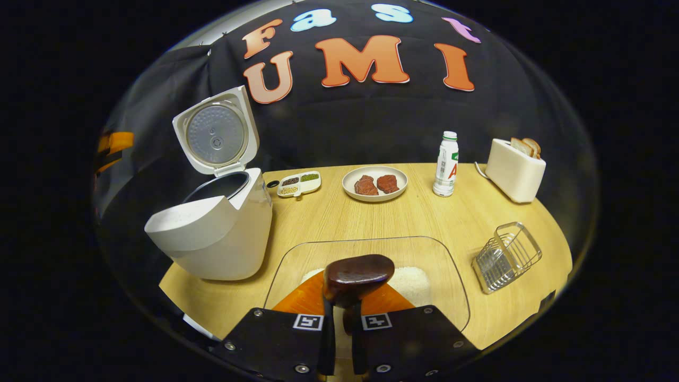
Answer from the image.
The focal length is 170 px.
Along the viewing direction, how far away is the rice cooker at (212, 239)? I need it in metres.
0.183 metres.

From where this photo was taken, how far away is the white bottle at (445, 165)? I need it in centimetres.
37.4 centimetres.

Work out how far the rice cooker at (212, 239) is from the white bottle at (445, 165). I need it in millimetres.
514 millimetres.

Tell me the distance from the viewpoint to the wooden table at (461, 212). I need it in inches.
13.8 inches.

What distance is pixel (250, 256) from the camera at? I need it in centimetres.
25.0 centimetres.

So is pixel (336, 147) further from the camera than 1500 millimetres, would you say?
No.

